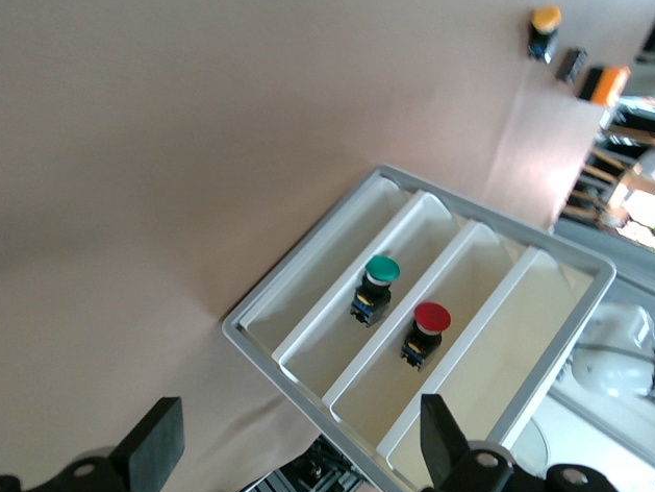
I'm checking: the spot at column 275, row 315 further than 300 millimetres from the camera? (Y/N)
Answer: Y.
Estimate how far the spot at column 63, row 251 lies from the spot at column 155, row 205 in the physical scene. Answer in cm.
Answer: 7.6 centimetres.
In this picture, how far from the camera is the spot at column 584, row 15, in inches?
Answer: 29.8 inches.
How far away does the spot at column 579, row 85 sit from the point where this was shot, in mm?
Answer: 926 millimetres.
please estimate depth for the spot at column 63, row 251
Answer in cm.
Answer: 30.1 centimetres.
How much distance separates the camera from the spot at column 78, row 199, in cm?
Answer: 29.1 centimetres.
